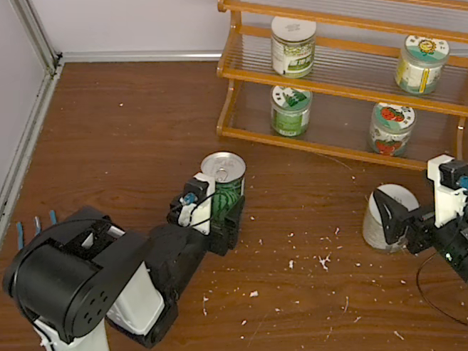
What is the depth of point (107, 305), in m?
0.526
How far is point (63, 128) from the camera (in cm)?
111.8
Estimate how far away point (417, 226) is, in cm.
69.8
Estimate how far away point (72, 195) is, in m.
1.014
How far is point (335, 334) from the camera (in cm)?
83.5
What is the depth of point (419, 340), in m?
0.828
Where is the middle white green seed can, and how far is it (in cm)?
(293, 38), 91.9 cm
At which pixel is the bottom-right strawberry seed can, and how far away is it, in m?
(390, 134), 0.985 m
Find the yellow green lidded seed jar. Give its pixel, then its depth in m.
(422, 63), 0.906 m
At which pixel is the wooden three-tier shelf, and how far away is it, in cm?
(362, 75), 99.0 cm
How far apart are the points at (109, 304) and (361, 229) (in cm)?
53.1
